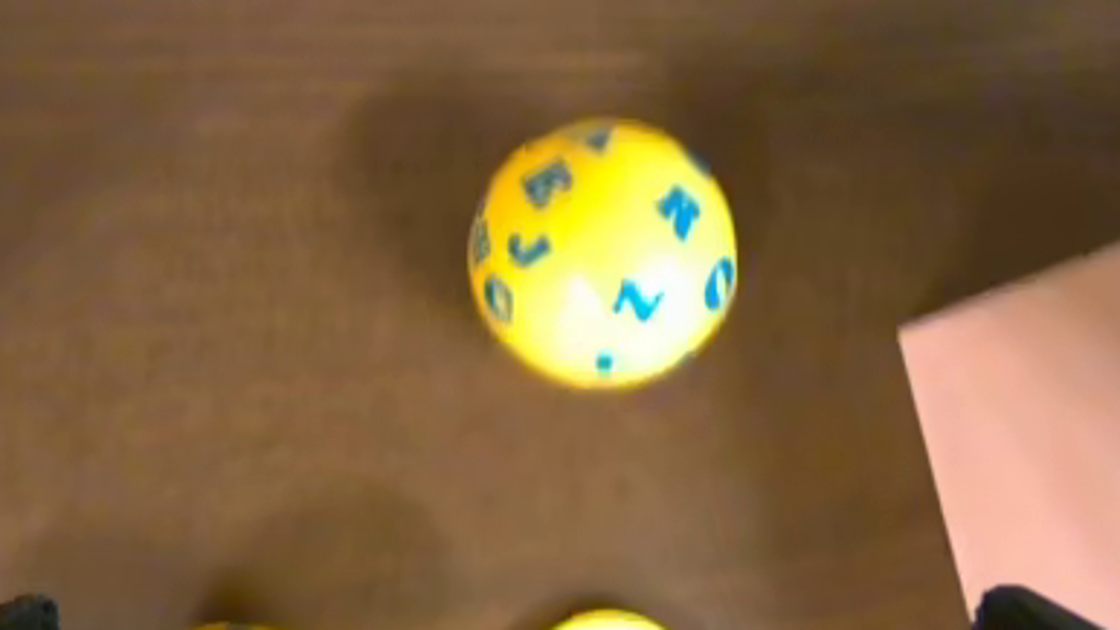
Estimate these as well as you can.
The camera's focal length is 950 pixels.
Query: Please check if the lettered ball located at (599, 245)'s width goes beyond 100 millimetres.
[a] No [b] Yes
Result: a
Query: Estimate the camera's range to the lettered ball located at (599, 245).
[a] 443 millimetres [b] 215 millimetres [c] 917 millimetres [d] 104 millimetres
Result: b
